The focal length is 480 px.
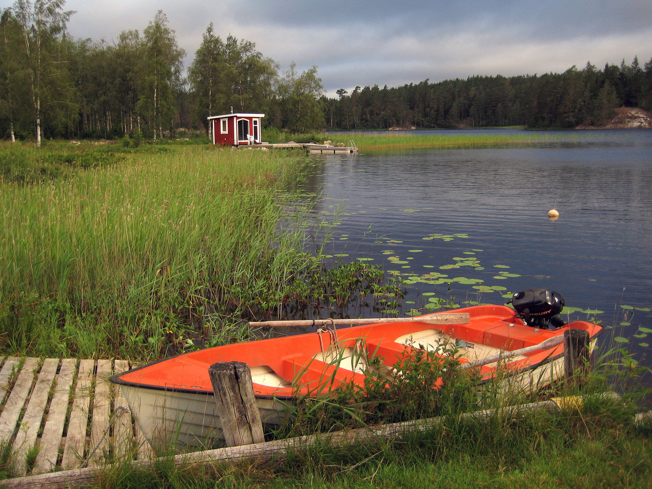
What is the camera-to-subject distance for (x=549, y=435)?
2.75m

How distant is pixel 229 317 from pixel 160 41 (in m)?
37.0

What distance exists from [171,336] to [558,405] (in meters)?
3.76

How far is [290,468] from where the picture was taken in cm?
257

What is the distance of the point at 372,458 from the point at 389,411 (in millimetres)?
336

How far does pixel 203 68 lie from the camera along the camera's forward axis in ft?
148

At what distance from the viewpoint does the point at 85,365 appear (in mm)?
3805

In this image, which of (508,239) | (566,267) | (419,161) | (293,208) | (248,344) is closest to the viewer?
(248,344)

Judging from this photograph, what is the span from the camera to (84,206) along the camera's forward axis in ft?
19.7

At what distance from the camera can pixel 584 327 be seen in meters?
4.18

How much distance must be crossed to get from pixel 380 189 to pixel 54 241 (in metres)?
13.5

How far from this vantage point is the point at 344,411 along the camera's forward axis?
2.75 meters

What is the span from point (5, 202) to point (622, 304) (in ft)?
25.1

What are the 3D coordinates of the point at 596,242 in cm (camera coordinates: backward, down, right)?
(-959, -4, 539)

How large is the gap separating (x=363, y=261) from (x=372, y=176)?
45.0 ft

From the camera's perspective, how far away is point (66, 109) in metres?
31.4

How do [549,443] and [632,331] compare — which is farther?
[632,331]

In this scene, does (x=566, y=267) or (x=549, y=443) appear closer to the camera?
(x=549, y=443)

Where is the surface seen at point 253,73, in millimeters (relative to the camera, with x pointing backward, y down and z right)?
(-45686, -16202, -6890)

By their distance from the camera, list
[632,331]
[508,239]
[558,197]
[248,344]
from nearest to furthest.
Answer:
[248,344]
[632,331]
[508,239]
[558,197]

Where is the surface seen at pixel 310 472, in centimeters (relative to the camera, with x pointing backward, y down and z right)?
(-247, 117, -8)

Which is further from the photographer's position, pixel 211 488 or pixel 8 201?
pixel 8 201

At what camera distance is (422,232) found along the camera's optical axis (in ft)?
34.7
